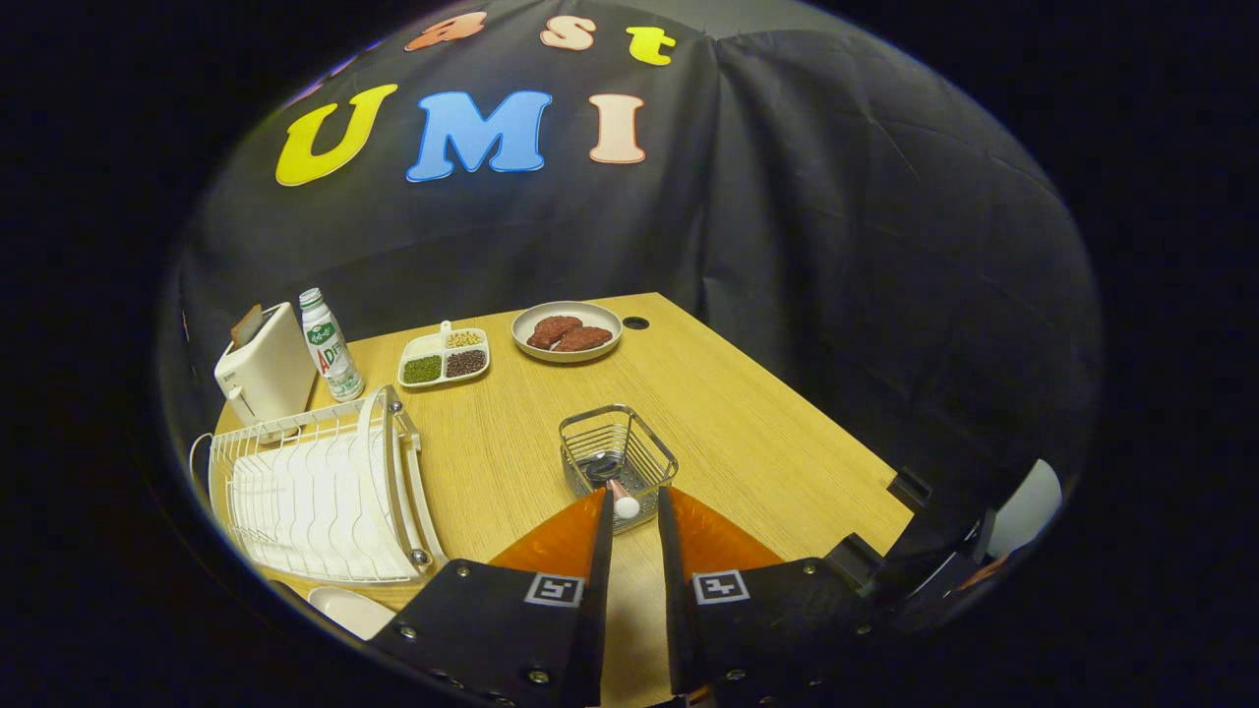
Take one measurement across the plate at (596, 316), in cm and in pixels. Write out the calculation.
Real span ≈ 19.4 cm
Opposite edges: (512, 331), (621, 331)
Span in pixels = 621 − 512 = 109 px
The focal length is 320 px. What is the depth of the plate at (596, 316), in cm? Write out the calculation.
Depth = focal length × real span ÷ span in pixels = 320 × 19.4 ÷ 109 = 57.0 cm
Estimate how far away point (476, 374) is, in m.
0.44
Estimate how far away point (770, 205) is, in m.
0.79
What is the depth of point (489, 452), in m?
0.32
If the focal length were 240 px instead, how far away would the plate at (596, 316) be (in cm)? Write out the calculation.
Depth = focal length × real span ÷ span in pixels = 240 × 19.4 ÷ 109 = 42.7 cm
